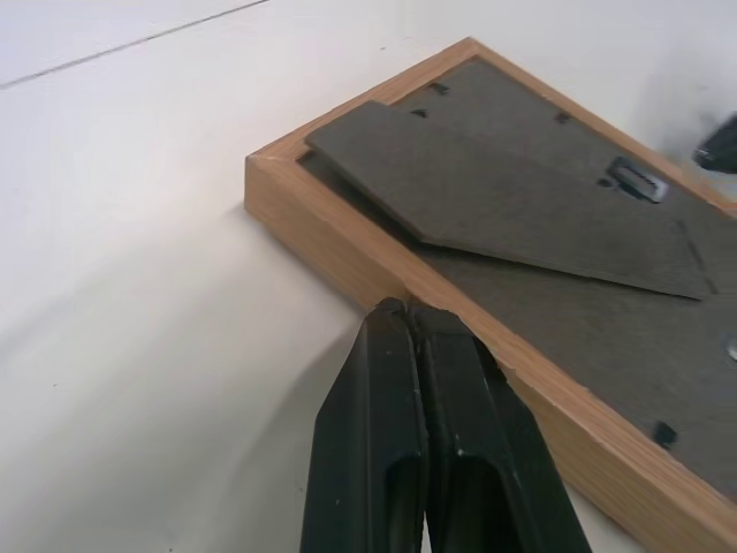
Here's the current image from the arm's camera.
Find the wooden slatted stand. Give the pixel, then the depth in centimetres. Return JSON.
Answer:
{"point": null, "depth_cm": null}
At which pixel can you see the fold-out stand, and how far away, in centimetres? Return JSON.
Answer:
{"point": [484, 191], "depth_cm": 11.9}
